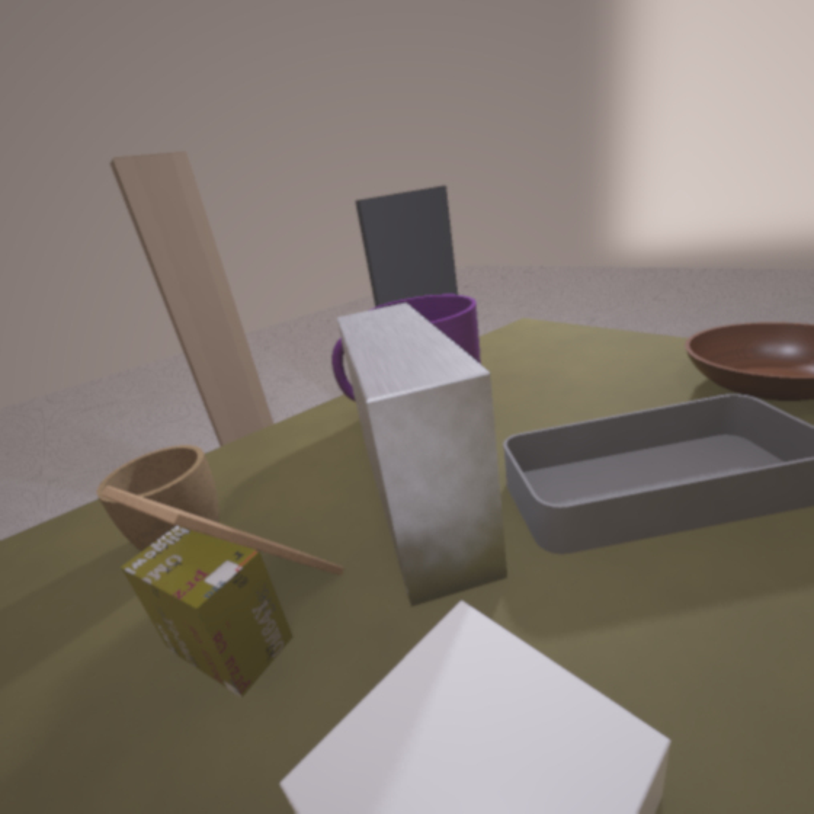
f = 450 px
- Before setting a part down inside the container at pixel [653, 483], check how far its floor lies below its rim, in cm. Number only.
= 2.8
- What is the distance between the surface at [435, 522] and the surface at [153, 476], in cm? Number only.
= 20.3
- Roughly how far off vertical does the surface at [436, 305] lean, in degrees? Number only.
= 0
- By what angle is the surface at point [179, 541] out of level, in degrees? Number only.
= 0
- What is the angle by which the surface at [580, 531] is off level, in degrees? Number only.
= 90
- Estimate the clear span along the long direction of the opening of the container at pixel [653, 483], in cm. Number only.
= 15.2
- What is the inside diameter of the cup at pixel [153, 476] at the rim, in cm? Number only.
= 5.2
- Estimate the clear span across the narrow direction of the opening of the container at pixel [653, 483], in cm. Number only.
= 7.0
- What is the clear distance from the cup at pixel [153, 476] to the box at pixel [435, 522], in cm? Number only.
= 9.8
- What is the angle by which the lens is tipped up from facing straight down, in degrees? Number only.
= 65
